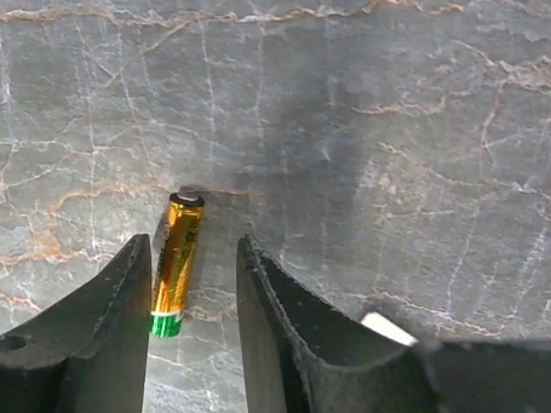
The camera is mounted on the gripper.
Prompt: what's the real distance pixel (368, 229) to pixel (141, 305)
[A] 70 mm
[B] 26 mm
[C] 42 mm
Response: A

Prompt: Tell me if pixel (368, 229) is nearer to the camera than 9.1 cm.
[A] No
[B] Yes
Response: A

